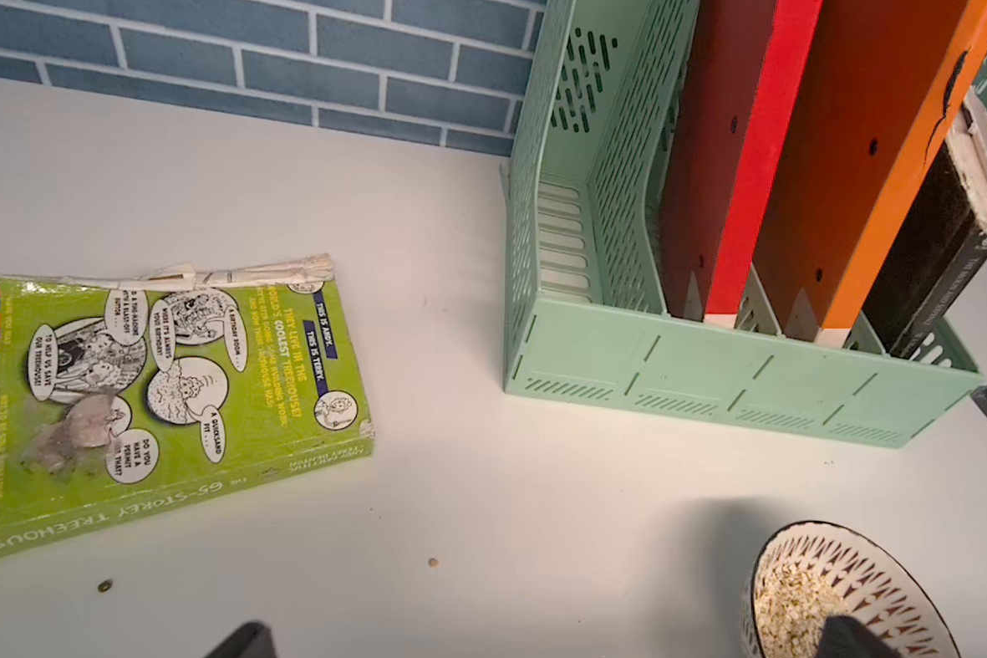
Suppose you drive the end effector forward by 10 cm. Would you still come up short of the mint file rack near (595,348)?
a: No b: Yes
b
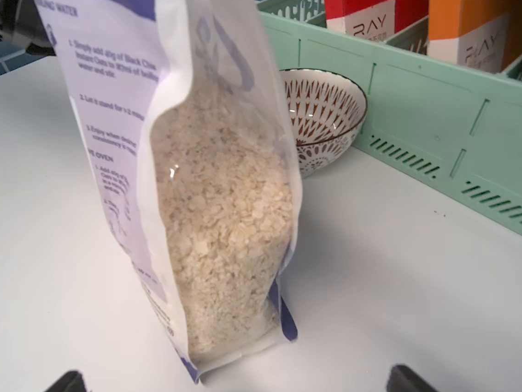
Suppose you drive the end effector forward by 30 cm. Would you still come up short of the bowl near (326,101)?
a: No b: Yes
a
